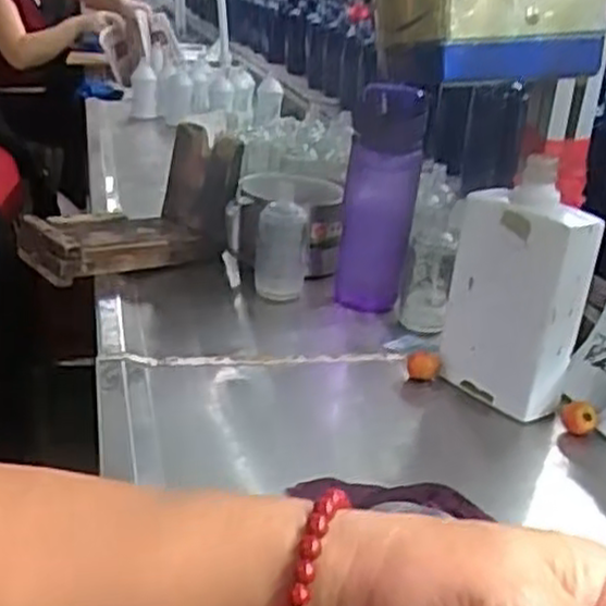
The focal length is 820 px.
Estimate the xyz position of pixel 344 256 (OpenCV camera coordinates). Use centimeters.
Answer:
(4.6, -5.2, 93.4)

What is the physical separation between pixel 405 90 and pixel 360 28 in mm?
1036

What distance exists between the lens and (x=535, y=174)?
2.235 ft

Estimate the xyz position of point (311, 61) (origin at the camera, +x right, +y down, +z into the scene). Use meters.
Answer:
(0.021, -0.646, 2.262)

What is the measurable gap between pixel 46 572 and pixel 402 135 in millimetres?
649

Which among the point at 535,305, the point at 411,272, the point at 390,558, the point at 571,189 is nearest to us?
the point at 390,558

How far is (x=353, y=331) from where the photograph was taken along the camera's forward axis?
861mm

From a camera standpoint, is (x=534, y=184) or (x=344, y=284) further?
(x=344, y=284)

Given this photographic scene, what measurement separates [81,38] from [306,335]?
1822 mm

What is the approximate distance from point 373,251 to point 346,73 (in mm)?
1082

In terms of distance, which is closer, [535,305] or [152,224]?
[535,305]

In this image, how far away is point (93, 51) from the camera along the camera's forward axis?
95.40 inches

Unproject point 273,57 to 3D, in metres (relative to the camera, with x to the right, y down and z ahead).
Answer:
(-0.092, -0.749, 2.570)

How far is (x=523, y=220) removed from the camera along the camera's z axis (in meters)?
0.664

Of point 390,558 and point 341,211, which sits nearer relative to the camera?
point 390,558

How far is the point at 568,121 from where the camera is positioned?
716mm

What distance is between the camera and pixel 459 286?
726 millimetres

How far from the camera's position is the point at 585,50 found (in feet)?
2.174

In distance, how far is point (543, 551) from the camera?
0.259 m

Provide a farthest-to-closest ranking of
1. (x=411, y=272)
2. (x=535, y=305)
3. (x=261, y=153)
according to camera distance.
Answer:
(x=261, y=153) > (x=411, y=272) > (x=535, y=305)

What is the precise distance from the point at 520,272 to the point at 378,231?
24.3cm

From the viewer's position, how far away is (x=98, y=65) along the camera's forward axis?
2403mm

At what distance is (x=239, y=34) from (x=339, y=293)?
1.808 metres
